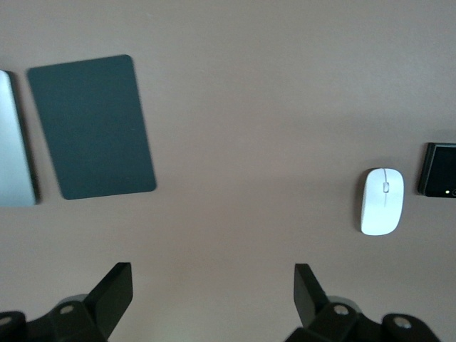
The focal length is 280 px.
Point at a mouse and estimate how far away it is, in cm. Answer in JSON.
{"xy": [383, 188], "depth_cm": 41.7}
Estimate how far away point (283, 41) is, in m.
0.387
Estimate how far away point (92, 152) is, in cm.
43.3
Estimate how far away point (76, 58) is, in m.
0.397
